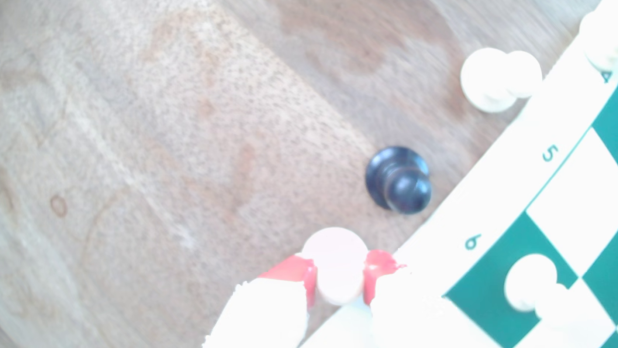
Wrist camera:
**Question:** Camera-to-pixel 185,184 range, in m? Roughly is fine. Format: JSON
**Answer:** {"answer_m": 0.13}

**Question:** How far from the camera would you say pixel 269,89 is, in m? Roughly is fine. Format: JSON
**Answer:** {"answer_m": 0.13}

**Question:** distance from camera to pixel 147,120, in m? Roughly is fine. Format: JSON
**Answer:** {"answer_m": 0.13}

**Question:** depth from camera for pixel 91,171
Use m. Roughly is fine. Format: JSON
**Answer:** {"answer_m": 0.14}

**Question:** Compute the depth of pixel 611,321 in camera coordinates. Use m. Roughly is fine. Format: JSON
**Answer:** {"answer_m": 0.13}

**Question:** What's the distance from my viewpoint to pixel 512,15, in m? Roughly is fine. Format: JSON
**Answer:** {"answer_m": 0.12}

